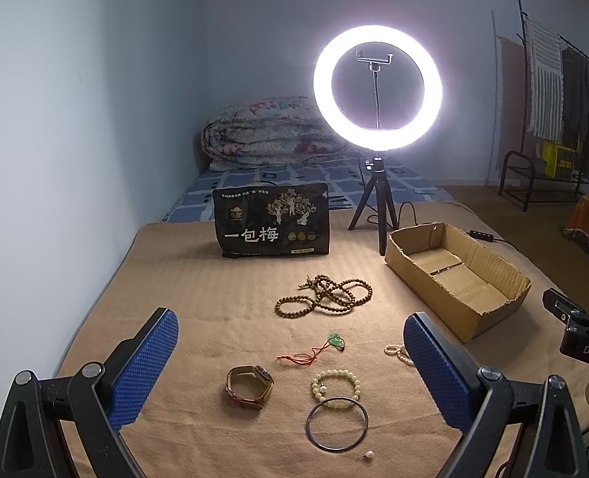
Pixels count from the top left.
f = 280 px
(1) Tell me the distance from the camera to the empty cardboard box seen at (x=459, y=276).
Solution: ~47.2 centimetres
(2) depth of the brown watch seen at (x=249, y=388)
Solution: ~31.4 centimetres
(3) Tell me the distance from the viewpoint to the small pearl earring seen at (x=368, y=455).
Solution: ~22.0 centimetres
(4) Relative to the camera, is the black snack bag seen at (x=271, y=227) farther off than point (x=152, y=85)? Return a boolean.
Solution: false
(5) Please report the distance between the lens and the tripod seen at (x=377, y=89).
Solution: ~46.6 centimetres
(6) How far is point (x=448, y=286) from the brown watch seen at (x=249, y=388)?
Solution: ~38.1 centimetres
